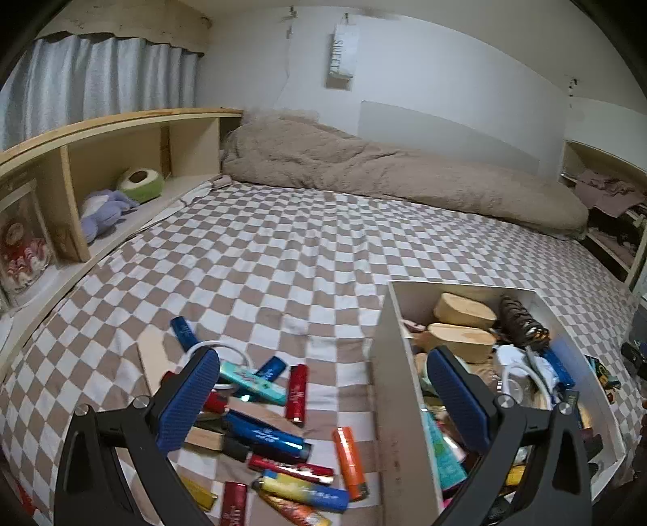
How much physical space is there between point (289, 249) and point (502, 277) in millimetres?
539

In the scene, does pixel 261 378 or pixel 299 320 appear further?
pixel 299 320

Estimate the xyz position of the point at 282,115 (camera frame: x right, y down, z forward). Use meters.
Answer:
(-0.165, -0.701, 0.906)

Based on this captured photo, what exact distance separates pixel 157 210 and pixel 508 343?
0.819 metres

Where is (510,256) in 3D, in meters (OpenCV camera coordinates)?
(0.607, -0.068, 0.624)

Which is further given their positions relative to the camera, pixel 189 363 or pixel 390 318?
pixel 390 318

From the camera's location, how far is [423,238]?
643mm

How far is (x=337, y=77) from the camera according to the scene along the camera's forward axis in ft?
2.841

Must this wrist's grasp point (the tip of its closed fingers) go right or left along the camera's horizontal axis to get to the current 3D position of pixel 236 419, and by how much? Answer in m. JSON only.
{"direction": "left", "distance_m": 0.082}

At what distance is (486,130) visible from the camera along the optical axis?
0.948 meters

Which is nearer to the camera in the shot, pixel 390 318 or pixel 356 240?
pixel 390 318

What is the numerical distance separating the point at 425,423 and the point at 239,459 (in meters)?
0.171

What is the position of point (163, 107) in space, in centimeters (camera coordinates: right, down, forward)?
(-69.1, -75.2, 73.5)

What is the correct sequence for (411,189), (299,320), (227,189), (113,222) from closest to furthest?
(299,320)
(113,222)
(227,189)
(411,189)

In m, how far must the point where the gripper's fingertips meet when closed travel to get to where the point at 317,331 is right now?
0.223

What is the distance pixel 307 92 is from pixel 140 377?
1.281 m

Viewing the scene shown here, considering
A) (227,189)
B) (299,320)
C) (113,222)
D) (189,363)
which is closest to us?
(189,363)

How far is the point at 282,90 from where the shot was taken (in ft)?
3.172

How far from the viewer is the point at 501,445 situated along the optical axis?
4.3cm

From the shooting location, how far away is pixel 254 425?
20.4cm

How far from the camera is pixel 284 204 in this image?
0.746 metres

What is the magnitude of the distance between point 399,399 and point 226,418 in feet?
0.540

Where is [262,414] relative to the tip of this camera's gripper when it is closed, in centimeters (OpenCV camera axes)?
(-5.7, 9.8, 8.0)

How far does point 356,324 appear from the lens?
1.228 ft

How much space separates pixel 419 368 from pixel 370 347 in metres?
0.119

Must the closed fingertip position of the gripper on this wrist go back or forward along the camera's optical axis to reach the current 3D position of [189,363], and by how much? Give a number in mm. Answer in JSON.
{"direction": "back", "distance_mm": 42}

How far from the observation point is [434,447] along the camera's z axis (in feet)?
0.488
